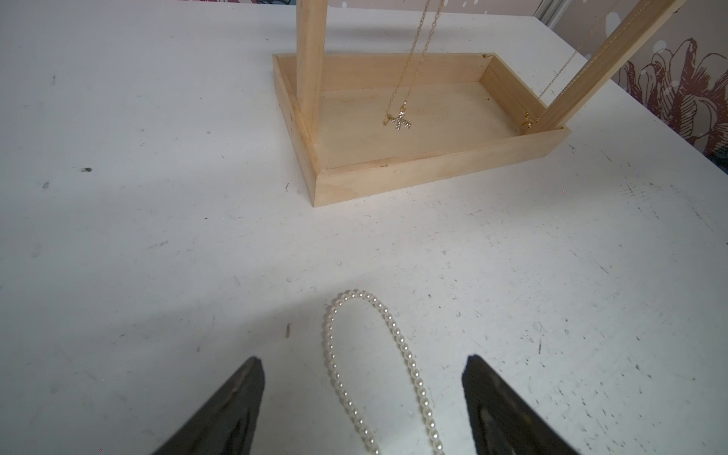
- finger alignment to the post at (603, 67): right: 23 cm and up: 10 cm
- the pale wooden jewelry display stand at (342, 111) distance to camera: 28 cm
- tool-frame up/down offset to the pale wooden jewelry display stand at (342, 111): up: 6 cm
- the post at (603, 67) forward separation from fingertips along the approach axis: 21 cm
